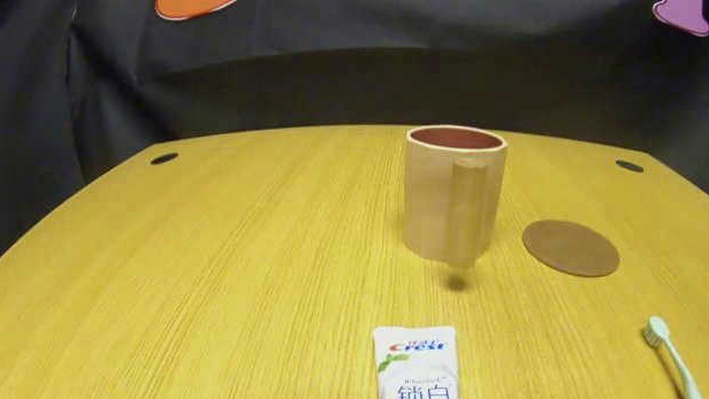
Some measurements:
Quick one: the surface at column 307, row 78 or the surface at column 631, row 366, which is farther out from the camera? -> surface at column 307, row 78
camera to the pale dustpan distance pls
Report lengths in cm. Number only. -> No pale dustpan in this image
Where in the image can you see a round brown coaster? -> column 571, row 247
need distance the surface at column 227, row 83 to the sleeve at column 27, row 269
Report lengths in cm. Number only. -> No sleeve visible
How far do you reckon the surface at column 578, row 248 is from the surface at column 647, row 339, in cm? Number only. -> 12.9
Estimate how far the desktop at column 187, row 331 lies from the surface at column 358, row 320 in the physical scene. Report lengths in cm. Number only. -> 12.8
